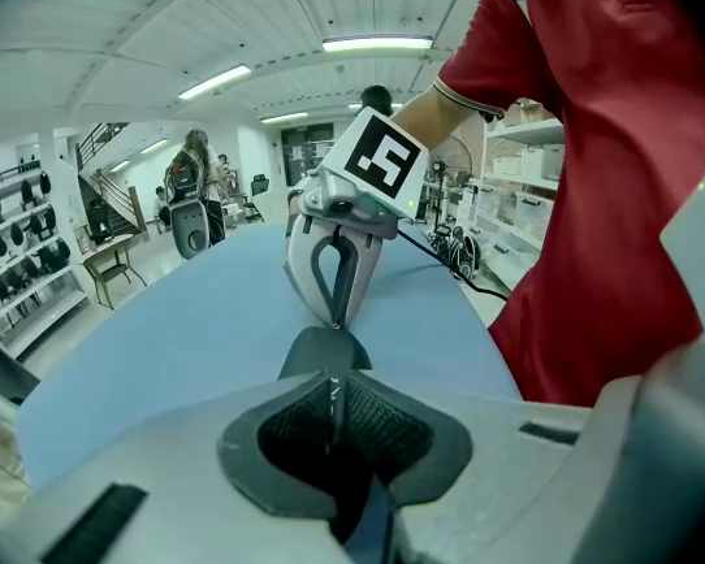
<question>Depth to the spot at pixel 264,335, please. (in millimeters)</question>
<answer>226mm</answer>
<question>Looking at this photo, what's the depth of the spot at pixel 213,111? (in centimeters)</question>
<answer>291.5cm</answer>
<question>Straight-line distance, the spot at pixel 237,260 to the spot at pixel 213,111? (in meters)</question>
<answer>5.370m</answer>
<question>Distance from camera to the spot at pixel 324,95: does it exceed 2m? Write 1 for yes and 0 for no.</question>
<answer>1</answer>
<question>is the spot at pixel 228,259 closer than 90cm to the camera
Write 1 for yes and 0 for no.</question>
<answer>1</answer>
